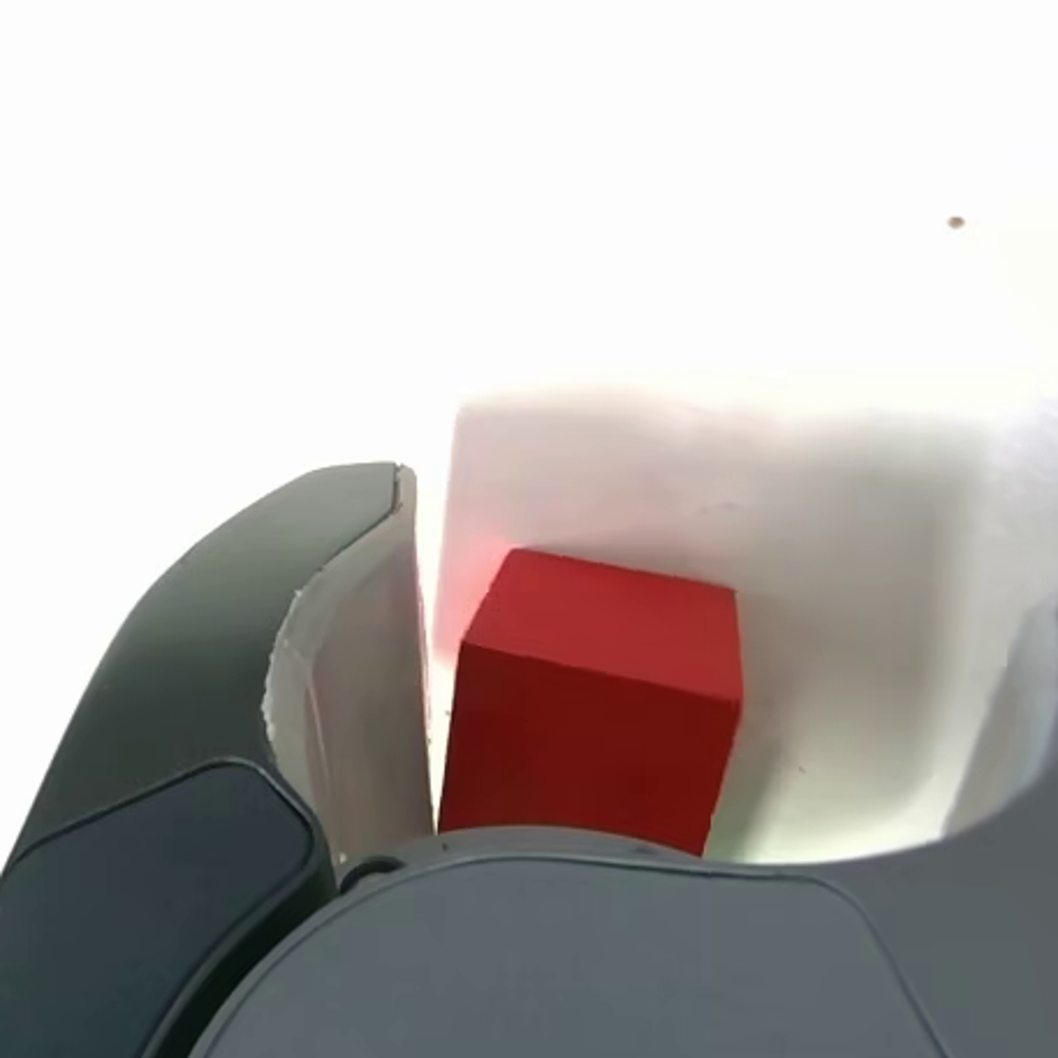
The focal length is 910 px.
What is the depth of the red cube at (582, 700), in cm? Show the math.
Actual size: about 3.9 cm
Edges: (454, 686), (739, 719)
Apparent size = sqrt((739 - 454)^2 + (719 - 686)^2) = 287 px
Depth = focal length * actual size / apparent size = 910 * 3.9 / 287 = 12.4 cm
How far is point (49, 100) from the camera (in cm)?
16.4
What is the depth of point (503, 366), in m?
0.156
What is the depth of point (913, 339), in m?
0.136
